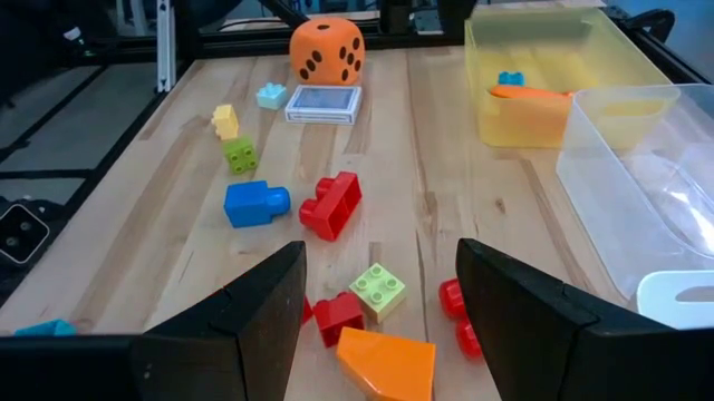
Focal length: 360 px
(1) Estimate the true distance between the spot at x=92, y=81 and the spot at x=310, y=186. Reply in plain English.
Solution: Around 342.2 cm.
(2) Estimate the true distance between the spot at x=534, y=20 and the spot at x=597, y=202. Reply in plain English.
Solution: Around 38.1 cm.
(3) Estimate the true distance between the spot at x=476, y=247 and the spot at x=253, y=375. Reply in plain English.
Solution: Around 6.3 cm.
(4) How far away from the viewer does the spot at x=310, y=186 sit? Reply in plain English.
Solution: It's roughly 39.2 cm from the lens.
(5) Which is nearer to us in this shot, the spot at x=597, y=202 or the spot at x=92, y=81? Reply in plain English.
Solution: The spot at x=597, y=202, by the look of it.
